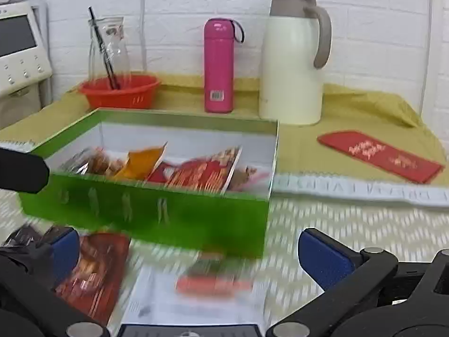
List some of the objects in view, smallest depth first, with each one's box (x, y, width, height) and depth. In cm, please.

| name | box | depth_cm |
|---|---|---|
| white plastic packet | [121, 266, 146, 68] | 24.1 |
| red snack packet | [55, 233, 75, 92] | 27.0 |
| green cardboard box | [19, 109, 259, 149] | 30.1 |
| red snack packet | [166, 147, 75, 46] | 36.2 |
| orange snack packet | [114, 144, 52, 37] | 39.2 |
| red snack packet | [146, 161, 31, 23] | 42.8 |
| red envelope | [318, 131, 125, 53] | 54.1 |
| pink water bottle | [204, 18, 40, 95] | 69.7 |
| red plastic basket | [79, 74, 81, 36] | 72.0 |
| clear glass jar | [89, 17, 42, 72] | 73.3 |

